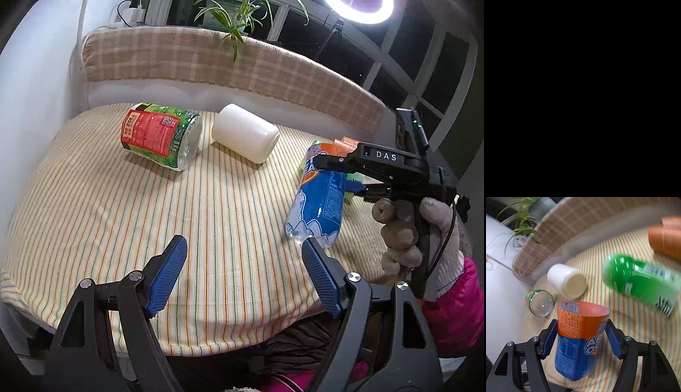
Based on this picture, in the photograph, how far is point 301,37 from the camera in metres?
0.83

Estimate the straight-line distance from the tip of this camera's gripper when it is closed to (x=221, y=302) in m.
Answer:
0.08

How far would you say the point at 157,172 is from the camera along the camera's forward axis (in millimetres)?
233

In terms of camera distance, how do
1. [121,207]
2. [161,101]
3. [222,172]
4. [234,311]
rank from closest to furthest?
[234,311]
[121,207]
[222,172]
[161,101]

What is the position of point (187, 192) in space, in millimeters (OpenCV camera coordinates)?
(-69, 2, 227)

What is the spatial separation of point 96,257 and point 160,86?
380 mm

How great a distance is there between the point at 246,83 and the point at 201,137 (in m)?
0.19

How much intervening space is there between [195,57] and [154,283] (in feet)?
1.36

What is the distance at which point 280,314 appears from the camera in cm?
15.7

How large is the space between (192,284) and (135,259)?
6.1cm

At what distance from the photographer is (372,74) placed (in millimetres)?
989

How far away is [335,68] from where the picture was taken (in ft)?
3.31

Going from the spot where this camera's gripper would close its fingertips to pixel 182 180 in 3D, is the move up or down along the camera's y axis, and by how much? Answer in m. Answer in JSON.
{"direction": "up", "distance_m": 0.048}

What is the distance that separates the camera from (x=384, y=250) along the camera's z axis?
25.7 centimetres

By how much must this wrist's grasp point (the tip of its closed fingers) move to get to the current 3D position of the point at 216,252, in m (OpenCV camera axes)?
(-0.027, 0.029, 0.055)

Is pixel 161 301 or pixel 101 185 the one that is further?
pixel 101 185

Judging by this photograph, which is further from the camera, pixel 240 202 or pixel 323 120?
pixel 323 120

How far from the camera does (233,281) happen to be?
0.17 meters

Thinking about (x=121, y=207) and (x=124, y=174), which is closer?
(x=121, y=207)

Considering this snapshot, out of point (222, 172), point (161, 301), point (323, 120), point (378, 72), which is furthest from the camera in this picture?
point (378, 72)

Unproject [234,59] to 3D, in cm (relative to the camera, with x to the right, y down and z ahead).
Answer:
(-1.8, -28.7, 33.3)

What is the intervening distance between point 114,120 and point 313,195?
36.9cm

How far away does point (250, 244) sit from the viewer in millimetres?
203

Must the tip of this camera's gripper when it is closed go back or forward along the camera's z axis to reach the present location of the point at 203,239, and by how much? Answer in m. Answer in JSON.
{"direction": "forward", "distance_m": 0.060}

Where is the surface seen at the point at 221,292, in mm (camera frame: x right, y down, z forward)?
(-20, 97, 159)

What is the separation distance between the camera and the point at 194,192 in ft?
0.75

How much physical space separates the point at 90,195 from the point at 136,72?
0.31m
